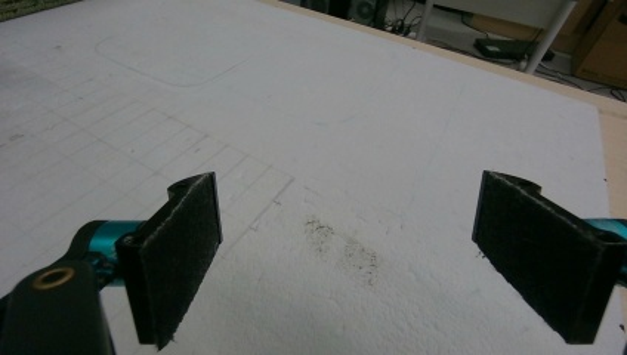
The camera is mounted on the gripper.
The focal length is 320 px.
The vector from the surface at (426,293) to the surface at (586,271) has a length of 4.4 inches.
The vector from the surface at (354,68) to the surface at (272,175) has a length of 6.8 inches.
The vector from the surface at (351,309) to the surface at (22,107) has a length of 11.3 inches.
Of the surface at (426,293) and the surface at (354,68), the one nearer the lens is the surface at (426,293).
